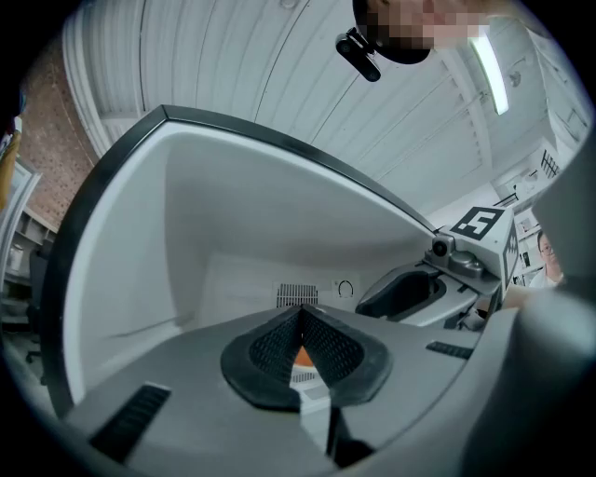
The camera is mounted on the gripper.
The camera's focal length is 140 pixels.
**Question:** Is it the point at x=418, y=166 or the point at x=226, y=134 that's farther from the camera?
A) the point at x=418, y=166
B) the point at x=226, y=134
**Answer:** A

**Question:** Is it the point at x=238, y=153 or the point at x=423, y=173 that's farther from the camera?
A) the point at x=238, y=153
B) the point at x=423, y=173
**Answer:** B

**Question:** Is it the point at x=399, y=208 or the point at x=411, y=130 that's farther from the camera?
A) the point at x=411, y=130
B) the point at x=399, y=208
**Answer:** A

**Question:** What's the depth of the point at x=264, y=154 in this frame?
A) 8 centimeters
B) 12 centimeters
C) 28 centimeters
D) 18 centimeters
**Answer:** A

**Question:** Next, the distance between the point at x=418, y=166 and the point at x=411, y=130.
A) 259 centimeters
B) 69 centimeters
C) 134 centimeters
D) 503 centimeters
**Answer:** B

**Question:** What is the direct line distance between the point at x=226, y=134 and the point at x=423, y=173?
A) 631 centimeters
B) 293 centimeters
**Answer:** B

